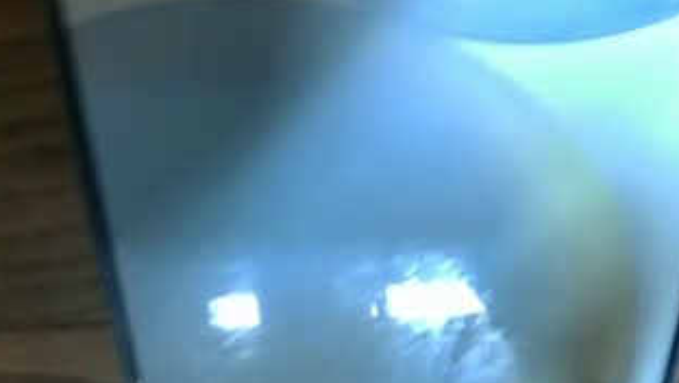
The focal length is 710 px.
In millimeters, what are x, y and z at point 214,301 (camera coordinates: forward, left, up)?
(92, 17, -15)

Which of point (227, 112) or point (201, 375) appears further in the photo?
point (201, 375)

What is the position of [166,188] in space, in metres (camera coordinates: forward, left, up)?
(0.083, 0.021, 0.000)

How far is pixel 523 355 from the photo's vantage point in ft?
0.332

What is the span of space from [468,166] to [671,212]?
29 millimetres

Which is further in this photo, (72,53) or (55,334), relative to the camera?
(55,334)

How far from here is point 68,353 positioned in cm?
10.0

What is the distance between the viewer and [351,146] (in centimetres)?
8.2

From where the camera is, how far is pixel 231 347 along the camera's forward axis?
96mm

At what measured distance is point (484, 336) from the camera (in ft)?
0.323

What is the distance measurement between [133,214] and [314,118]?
0.025m

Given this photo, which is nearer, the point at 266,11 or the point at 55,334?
the point at 266,11

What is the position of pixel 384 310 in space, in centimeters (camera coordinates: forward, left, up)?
(9.5, -0.6, -1.6)

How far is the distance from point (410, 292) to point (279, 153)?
27 mm

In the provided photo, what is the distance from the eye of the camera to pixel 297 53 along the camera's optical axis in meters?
0.076

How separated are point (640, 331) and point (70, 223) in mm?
80

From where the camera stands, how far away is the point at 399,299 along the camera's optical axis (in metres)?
0.094

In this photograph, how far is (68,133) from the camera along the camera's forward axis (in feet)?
0.277

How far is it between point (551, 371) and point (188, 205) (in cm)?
5.8

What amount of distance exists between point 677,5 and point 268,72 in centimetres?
4.4

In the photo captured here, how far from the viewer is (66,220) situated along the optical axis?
9.0 centimetres
